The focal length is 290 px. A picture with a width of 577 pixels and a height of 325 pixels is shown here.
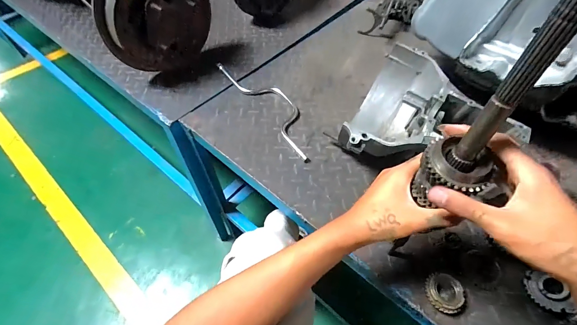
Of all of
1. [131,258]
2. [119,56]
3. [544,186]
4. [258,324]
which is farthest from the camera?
[131,258]

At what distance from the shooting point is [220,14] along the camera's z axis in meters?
0.934

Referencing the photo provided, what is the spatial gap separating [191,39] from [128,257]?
93.4cm

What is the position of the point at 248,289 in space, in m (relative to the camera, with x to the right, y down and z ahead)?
(-0.044, 0.139, 0.313)

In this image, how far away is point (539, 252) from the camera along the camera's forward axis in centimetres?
23.4

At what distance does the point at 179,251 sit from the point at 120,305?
566 millimetres

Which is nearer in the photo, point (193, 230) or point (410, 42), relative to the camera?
point (410, 42)

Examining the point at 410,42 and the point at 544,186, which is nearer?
the point at 544,186

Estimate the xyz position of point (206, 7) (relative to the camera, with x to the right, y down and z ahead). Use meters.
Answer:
(-0.202, -0.380, 0.703)

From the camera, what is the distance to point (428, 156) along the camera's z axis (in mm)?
300

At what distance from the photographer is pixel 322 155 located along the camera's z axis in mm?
599

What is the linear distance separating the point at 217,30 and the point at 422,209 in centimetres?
82.1

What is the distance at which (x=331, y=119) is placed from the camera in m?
0.669

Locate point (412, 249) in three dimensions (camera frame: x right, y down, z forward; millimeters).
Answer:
(206, 144, 475)

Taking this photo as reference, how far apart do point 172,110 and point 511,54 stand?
0.691 m

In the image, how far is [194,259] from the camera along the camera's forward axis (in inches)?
47.11

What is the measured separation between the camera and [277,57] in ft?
2.596

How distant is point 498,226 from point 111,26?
72.3 cm

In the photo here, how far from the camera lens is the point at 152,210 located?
1295mm

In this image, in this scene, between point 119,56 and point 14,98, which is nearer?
point 119,56

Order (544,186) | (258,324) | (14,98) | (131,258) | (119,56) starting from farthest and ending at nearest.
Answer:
(14,98)
(131,258)
(119,56)
(258,324)
(544,186)

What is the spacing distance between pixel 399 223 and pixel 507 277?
283mm

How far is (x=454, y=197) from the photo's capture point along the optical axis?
27.0 centimetres
